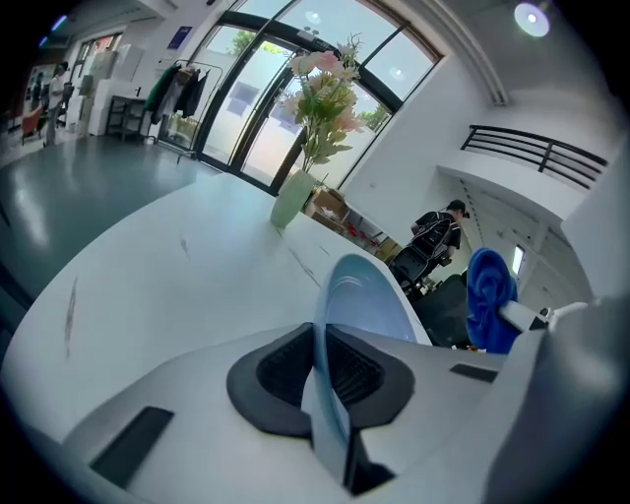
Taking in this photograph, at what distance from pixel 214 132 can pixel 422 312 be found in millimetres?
3459

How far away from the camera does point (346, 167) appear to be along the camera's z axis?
231.1 centimetres

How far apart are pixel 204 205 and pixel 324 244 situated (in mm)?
287

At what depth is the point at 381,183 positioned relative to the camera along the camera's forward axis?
221.9 cm

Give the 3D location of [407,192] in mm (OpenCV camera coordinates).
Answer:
(1635, -1041, 2303)

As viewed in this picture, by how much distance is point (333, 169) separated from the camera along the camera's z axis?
232.3 centimetres

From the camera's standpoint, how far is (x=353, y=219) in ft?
7.38

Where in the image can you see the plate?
(362, 303)

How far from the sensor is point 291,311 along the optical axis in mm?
183

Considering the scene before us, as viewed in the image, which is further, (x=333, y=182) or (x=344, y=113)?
(x=333, y=182)

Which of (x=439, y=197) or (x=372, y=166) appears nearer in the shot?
(x=372, y=166)

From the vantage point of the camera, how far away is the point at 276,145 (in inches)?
79.94

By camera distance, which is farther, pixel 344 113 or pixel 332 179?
pixel 332 179

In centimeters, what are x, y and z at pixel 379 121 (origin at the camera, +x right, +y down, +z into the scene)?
(107.0, -215.5, 189.4)

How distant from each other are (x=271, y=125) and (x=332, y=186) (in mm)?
1416

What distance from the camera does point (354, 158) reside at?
223.0cm

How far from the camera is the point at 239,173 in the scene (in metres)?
2.18

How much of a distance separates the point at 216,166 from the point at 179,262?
2840mm
